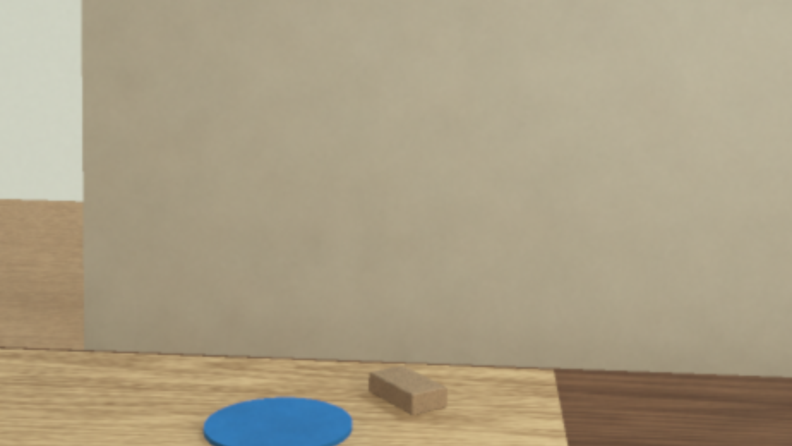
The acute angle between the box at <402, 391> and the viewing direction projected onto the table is 33 degrees.
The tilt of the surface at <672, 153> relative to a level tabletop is 90 degrees.
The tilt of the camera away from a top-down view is 80 degrees.
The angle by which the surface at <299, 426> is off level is 0 degrees.
